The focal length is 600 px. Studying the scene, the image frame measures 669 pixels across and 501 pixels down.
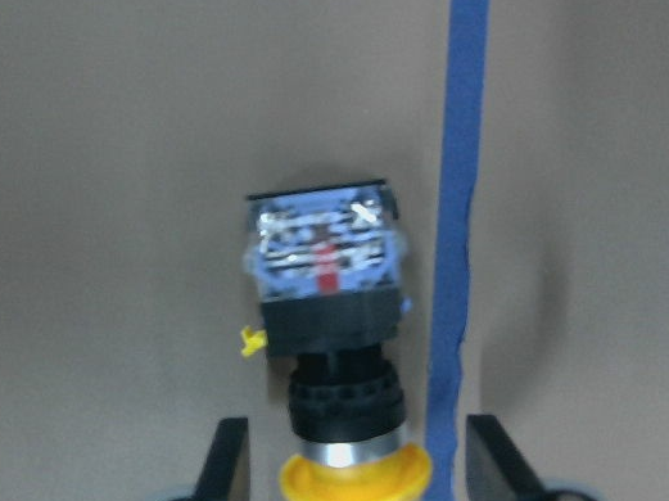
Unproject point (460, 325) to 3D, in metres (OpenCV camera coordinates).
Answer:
(0.035, 0.021, 0.168)

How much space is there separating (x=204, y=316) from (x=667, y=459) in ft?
0.451

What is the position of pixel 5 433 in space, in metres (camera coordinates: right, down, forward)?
(-0.096, 0.053, 0.171)

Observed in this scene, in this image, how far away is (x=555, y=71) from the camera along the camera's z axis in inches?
6.13

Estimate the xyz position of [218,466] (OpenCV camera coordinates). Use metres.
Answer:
(-0.025, 0.047, 0.131)

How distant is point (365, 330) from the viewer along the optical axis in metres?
0.139

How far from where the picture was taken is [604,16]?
0.154 metres

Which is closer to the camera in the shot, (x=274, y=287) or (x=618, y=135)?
(x=274, y=287)

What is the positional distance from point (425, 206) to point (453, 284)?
0.023 m

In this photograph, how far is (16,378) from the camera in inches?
6.63

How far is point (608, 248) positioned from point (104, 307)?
0.456ft

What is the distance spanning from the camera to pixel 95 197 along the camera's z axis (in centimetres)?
16.0

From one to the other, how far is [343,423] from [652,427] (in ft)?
0.306

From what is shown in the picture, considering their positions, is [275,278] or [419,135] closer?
[275,278]

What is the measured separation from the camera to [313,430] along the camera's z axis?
0.474ft

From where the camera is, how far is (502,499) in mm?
130

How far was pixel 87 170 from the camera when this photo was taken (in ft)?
0.520

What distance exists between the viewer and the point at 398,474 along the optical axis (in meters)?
0.148

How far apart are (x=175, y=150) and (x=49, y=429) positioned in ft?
0.293

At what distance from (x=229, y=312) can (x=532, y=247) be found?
0.279 ft

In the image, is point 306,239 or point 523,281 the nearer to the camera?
point 306,239
